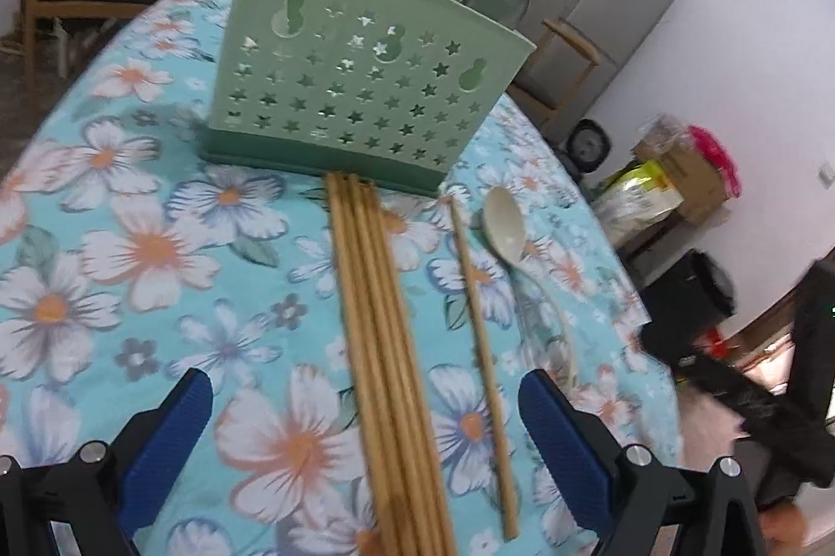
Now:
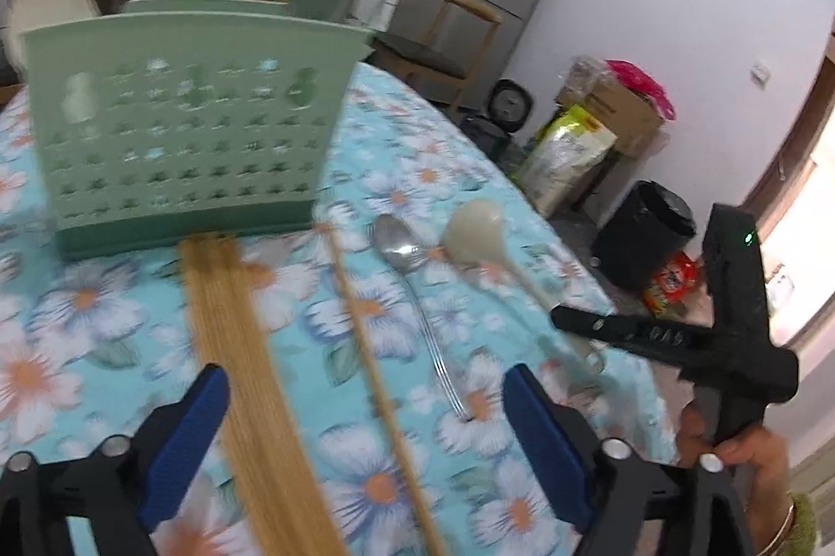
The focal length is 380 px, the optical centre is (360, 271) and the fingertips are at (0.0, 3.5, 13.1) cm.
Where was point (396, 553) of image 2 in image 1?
[474, 489]
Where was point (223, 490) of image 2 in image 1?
[341, 397]
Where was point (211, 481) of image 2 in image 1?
[331, 386]
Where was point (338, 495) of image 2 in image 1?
[438, 424]
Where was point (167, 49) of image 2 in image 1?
[377, 3]
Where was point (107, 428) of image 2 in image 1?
[235, 318]
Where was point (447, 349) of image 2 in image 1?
[532, 330]
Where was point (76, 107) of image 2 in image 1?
[279, 23]
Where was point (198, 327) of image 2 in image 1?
[340, 249]
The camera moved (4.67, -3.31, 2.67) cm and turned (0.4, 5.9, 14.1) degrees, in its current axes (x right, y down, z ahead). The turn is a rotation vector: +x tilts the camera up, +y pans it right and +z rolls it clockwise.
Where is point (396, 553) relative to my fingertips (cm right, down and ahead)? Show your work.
Match in image 1: (474, 489)
Lens distortion: too large to triangulate
Depth by eye ≈ 13.3 cm
Right of the camera ≈ 1.6 cm
Down from the camera ≈ 12.4 cm
From the fingertips = (right, down, depth) − fingertips = (1.6, 12.4, 13.3) − (0.0, 3.5, 13.1) = (1.6, 8.9, 0.2) cm
Between the fingers? no
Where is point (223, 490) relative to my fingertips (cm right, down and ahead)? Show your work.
Match in image 1: (341, 397)
Lens distortion: too large to triangulate
Depth by eye ≈ 13.2 cm
Right of the camera ≈ -5.7 cm
Down from the camera ≈ 9.2 cm
From the fingertips = (right, down, depth) − fingertips = (-5.7, 9.2, 13.2) − (0.0, 3.5, 13.1) = (-5.7, 5.7, 0.1) cm
Between the fingers? no
